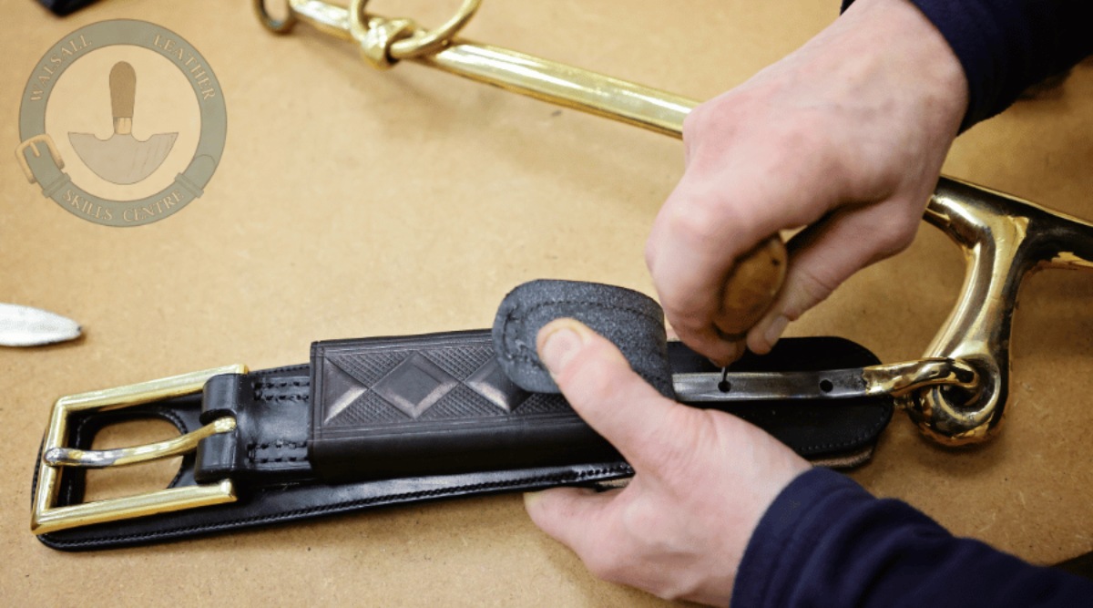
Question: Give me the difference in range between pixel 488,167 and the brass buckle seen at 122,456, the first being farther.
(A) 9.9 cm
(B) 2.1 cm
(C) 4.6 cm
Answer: A

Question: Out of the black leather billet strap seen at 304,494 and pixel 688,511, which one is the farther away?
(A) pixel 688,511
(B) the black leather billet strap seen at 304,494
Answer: B

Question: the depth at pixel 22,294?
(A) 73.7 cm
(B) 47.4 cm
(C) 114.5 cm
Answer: B

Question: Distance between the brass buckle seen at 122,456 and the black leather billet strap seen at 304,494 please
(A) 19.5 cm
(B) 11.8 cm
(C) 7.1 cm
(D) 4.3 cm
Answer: C

